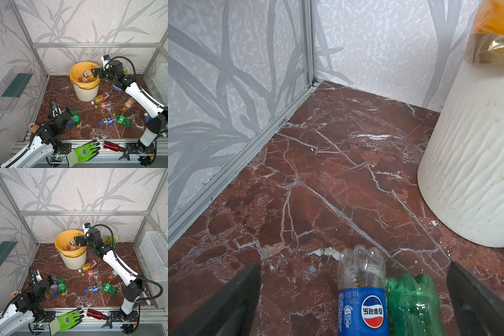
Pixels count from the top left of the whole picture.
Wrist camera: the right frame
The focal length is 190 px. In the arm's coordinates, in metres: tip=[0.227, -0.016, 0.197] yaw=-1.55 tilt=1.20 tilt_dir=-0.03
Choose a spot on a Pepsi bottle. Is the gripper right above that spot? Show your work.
Pepsi bottle: at (361, 308)
Going straight down, the gripper lands at: (332, 319)
Gap right in the picture ~ 0.028 m
Gap up in the picture ~ 0.004 m
Picture right, in the arm's axes = (cos(yaw), sin(yaw)) = (cos(-1.55), sin(-1.55)) = (0.021, -1.000)
Picture up, in the arm's axes = (-sin(yaw), cos(yaw)) = (1.000, 0.021)
Move = gap right * picture right + gap up * picture up = 0.028 * (0.021, -1.000) + 0.004 * (1.000, 0.021) = (0.005, -0.028) m
New position = tip + move = (0.227, -0.016) + (0.005, -0.028) = (0.232, -0.044) m
Distance to move = sqrt(0.005**2 + (-0.028)**2) = 0.028 m
Lined up (within 0.02 m)? 0.028 >= 0.02, so no
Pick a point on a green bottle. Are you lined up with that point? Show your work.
Green bottle: at (411, 302)
Going straight down, the gripper lands at: (332, 319)
Gap right in the picture ~ 0.085 m
Gap up in the picture ~ 0.010 m
Picture right, in the arm's axes = (cos(yaw), sin(yaw)) = (cos(-1.55), sin(-1.55)) = (0.021, -1.000)
Picture up, in the arm's axes = (-sin(yaw), cos(yaw)) = (1.000, 0.021)
Move = gap right * picture right + gap up * picture up = 0.085 * (0.021, -1.000) + 0.010 * (1.000, 0.021) = (0.012, -0.085) m
New position = tip + move = (0.227, -0.016) + (0.012, -0.085) = (0.239, -0.101) m
Distance to move = sqrt(0.012**2 + (-0.085)**2) = 0.086 m
Lined up (within 0.02 m)? 0.086 >= 0.02, so no
